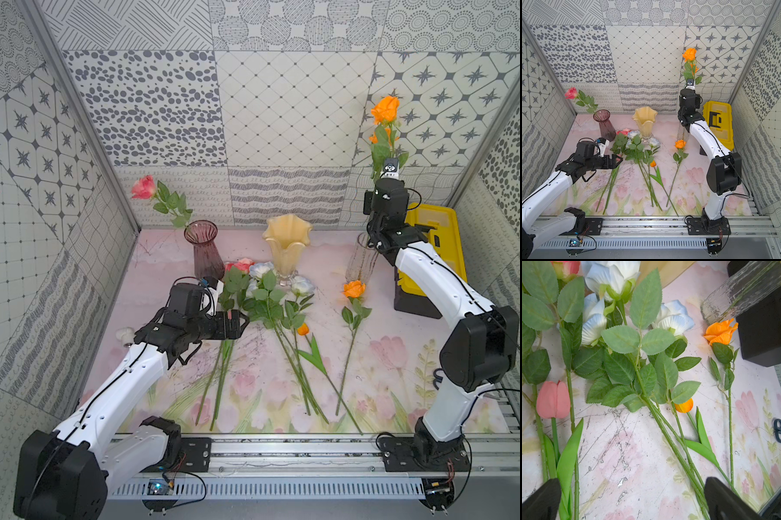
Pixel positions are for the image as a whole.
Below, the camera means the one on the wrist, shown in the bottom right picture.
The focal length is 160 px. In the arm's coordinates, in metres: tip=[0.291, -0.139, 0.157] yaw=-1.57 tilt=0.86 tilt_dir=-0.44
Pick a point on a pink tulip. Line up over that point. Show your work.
Pink tulip: pixel (553, 400)
Where the gripper would land: (586, 465)
Offset right in the image ~ -0.050 m
Offset up in the image ~ 0.070 m
Image right, in the arm's axes = (cos(yaw), sin(yaw)) = (cos(-1.57), sin(-1.57)) = (0.001, -1.000)
Image up, in the arm's axes = (-sin(yaw), cos(yaw)) = (1.000, 0.001)
Move = offset right * image right + offset up * image up = -0.050 * (0.001, -1.000) + 0.070 * (1.000, 0.001) = (0.070, 0.050) m
Goal = tip + move = (0.291, -0.139) + (0.070, 0.050) = (0.361, -0.089) m
Distance to move = sqrt(0.070**2 + 0.050**2) = 0.086 m
Lined up already (within 0.02 m)? 0.086 >= 0.02, so no
